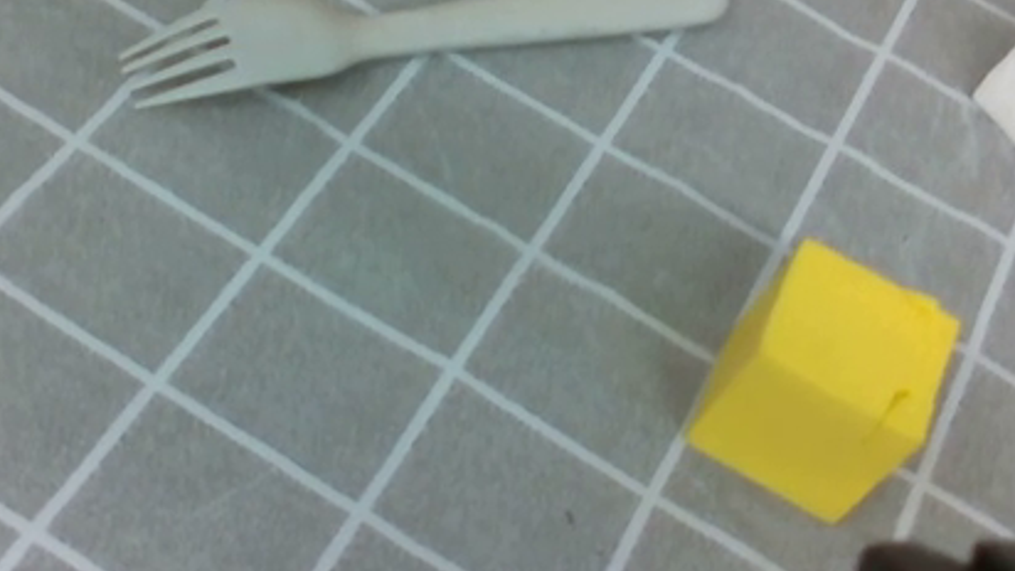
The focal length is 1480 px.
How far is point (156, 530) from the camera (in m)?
0.278
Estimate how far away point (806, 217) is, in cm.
35.4
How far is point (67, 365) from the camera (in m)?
0.293
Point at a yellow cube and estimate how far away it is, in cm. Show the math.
Pixel: (819, 377)
Edge pixels: (770, 490), (886, 281)
Span in the image = sqrt((886 - 770)^2 + (490 - 281)^2) = 239 px
Real span: about 4.9 cm
Distance from the camera = focal length * real span / span in the image = 1480 * 4.9 / 239 = 30.3 cm
